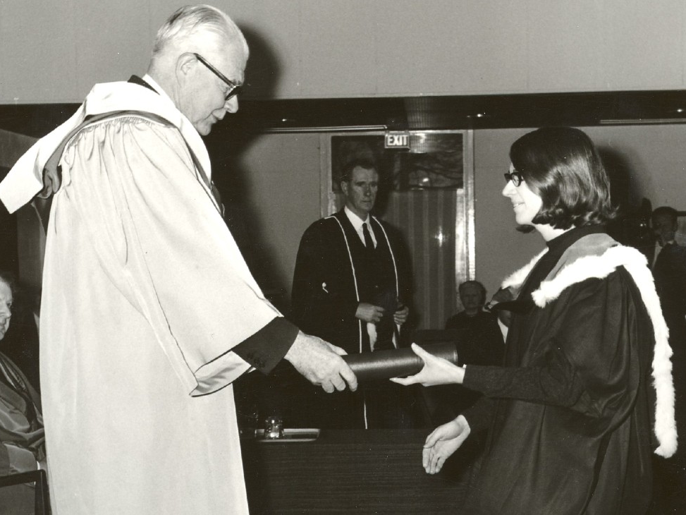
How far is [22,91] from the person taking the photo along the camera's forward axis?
5017 mm

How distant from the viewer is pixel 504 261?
23.6 feet

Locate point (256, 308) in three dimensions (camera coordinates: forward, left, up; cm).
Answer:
(152, 16, -10)

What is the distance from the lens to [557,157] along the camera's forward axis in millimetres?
1958

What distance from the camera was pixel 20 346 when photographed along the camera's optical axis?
14.1ft

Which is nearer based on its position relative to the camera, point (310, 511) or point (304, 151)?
point (310, 511)

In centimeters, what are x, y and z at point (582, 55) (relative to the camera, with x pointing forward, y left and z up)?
(485, -144, 122)

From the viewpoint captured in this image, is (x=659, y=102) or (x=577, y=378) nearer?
(x=577, y=378)

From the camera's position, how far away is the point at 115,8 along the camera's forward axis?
5.03 m

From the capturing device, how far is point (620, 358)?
71.8 inches

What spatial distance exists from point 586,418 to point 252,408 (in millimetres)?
2177

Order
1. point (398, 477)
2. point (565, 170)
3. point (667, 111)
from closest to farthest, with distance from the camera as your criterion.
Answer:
point (565, 170)
point (398, 477)
point (667, 111)

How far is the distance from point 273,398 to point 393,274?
1.31 meters

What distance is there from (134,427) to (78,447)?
12 cm

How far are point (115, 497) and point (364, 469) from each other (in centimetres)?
169

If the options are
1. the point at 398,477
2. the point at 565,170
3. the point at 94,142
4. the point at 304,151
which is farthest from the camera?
the point at 304,151

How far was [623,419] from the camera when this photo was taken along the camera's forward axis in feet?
6.00

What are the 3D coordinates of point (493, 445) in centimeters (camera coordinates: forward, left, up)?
(197, -37, -46)

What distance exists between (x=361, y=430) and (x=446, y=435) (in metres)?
1.40

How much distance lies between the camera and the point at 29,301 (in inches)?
240

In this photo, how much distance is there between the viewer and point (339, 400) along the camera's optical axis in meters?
4.88

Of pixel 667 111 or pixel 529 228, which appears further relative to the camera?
pixel 667 111

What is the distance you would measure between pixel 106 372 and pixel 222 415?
0.81 feet
